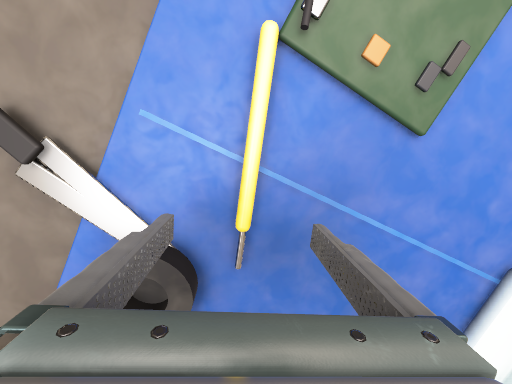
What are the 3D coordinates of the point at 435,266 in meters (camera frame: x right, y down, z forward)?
(0.246, 0.102, 0.300)

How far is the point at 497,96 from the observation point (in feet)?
0.846

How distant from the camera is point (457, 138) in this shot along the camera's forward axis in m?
0.265

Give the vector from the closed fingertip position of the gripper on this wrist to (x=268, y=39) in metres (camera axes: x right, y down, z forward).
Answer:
(0.023, -0.182, 0.004)

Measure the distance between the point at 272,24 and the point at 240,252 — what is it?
24.0 cm

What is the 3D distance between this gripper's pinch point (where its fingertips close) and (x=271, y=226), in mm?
71

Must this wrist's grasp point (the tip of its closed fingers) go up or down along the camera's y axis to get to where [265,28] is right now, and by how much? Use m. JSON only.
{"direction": "up", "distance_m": 0.192}

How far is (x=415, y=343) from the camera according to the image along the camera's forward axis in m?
0.066

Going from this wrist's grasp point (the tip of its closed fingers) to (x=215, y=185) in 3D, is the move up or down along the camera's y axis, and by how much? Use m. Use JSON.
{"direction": "up", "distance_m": 0.044}

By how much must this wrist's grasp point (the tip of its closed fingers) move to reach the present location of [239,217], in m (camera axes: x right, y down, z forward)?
(-0.008, -0.008, 0.043)

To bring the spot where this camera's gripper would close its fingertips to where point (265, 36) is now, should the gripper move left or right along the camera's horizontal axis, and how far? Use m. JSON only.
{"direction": "right", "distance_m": 0.020}

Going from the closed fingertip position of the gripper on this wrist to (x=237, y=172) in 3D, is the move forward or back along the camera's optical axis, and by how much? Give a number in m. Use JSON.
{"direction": "forward", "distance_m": 0.047}

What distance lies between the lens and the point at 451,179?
0.275 metres

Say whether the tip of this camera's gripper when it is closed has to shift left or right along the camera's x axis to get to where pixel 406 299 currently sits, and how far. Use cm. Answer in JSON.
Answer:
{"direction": "right", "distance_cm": 8.2}

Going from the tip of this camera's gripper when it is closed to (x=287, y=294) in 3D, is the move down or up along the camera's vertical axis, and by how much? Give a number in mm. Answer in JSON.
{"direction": "down", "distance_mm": 100}

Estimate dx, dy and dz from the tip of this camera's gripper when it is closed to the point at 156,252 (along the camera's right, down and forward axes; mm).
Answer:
(-61, 7, -47)

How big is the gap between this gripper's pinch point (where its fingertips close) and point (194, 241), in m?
0.091

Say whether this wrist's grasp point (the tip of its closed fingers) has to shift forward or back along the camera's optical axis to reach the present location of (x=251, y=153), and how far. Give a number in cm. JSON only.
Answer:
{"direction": "forward", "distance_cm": 2.7}
